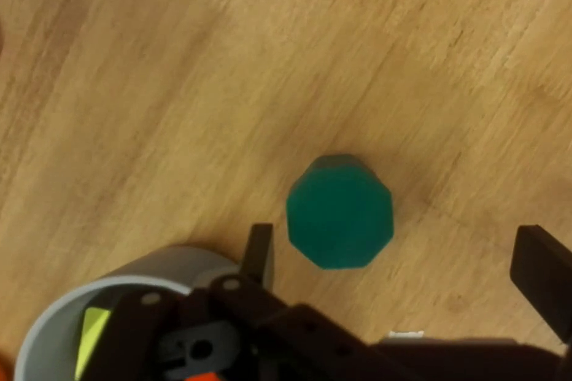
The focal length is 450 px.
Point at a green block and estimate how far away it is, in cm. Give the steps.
Location: (339, 217)
Opposite edges: (298, 178), (380, 251)
Size in the image = √((380 - 298)² + (251 - 178)²) = 110 px
Actual size ≈ 3.9 cm
Depth = focal length × actual size / size in the image = 450 × 3.9 / 110 = 16.0 cm
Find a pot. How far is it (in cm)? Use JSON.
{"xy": [171, 262], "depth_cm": 17.1}
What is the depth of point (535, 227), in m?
0.152
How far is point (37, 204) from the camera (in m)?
0.203
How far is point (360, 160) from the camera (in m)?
0.186
